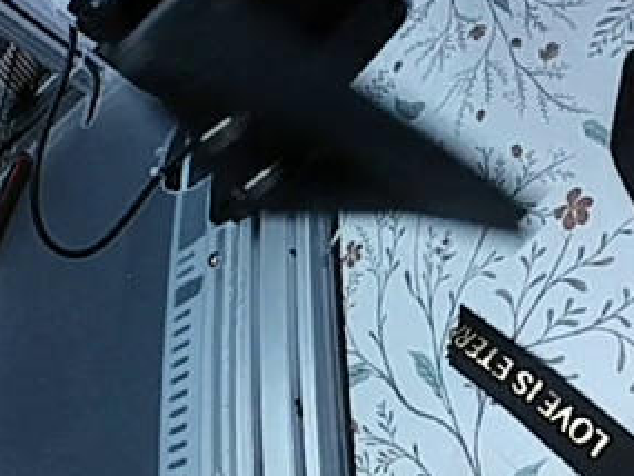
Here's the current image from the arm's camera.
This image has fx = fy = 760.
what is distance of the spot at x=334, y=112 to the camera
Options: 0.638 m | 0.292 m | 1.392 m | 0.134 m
0.134 m
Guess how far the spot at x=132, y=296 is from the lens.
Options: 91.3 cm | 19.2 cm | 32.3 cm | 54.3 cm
54.3 cm
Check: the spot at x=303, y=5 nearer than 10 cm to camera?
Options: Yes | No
No
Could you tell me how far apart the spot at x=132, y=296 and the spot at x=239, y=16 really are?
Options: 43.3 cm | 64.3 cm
43.3 cm
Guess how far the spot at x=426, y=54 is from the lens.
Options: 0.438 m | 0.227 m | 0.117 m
0.438 m
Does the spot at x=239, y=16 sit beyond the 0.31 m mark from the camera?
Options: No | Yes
No
